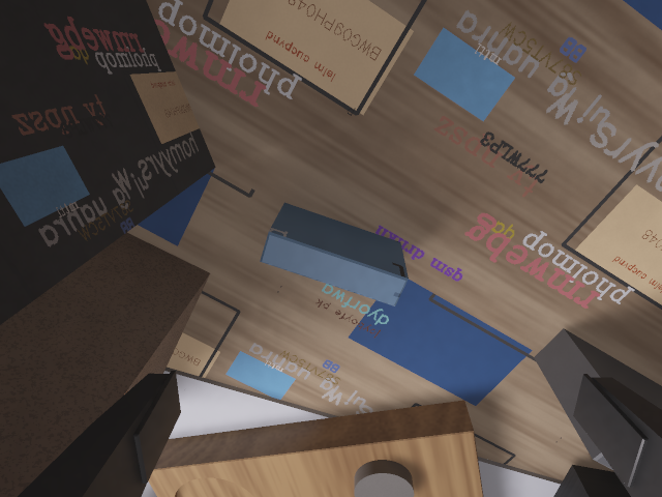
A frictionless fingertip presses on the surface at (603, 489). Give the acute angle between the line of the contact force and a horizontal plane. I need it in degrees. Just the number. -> 0
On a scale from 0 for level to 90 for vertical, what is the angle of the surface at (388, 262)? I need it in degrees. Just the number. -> 90
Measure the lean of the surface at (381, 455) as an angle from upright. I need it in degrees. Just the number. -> 88
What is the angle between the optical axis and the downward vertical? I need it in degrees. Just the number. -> 24
